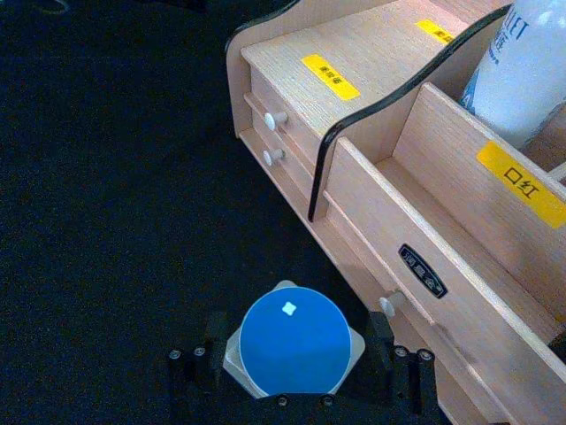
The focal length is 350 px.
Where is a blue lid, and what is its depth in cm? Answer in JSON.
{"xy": [295, 331], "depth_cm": 16.5}
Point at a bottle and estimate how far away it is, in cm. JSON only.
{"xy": [516, 88], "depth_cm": 16.1}
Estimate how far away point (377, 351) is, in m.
0.140
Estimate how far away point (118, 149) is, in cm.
29.4
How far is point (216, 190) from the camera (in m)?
0.275
